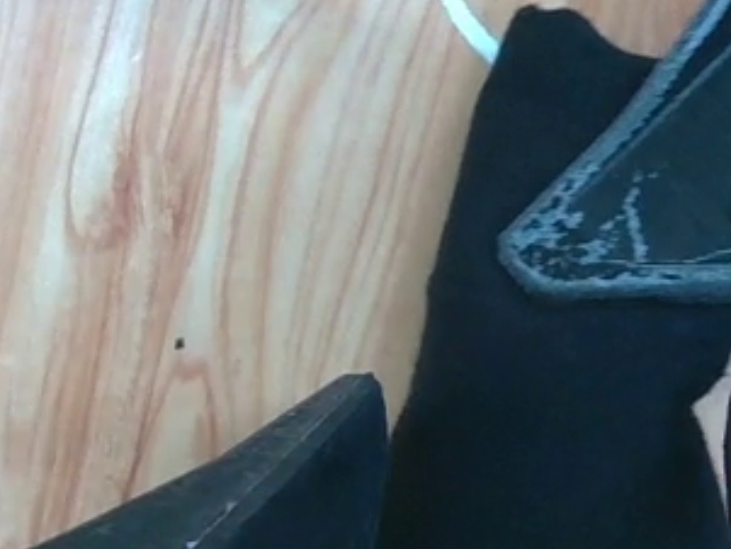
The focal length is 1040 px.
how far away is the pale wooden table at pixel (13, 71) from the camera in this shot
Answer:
About 6.5 in.
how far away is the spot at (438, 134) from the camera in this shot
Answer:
About 7.2 in.
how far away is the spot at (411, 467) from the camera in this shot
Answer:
About 6.6 in.
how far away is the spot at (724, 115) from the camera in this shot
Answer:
About 5.5 in.
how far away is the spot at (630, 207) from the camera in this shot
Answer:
About 5.8 in.
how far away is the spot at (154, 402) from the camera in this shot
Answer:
About 6.8 in.
